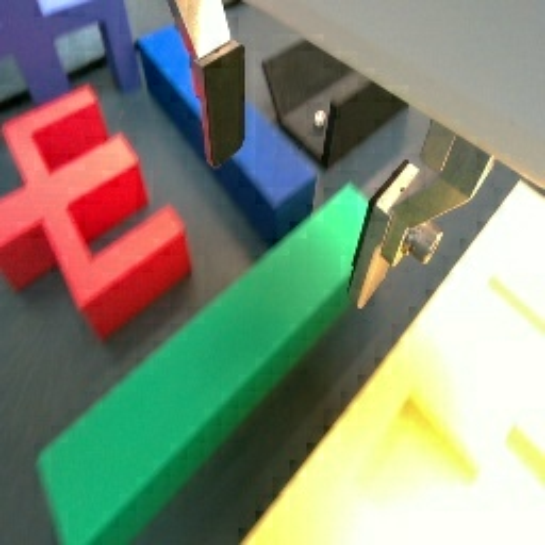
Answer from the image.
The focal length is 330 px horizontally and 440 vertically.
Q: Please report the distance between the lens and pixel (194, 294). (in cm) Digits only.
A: 22.2
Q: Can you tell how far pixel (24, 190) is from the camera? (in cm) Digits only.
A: 22.0
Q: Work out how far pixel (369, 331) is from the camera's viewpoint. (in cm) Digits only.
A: 21.2
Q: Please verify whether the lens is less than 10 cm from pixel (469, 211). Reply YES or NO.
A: NO
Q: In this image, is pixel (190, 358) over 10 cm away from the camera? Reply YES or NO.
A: YES
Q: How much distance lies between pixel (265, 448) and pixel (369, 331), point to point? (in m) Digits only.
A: 0.086
